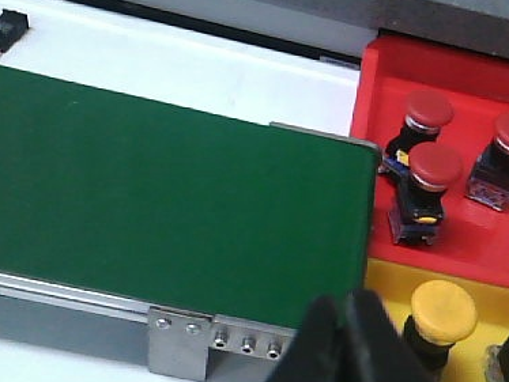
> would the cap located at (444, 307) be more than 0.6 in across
yep
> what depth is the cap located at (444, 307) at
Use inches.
about 15 in
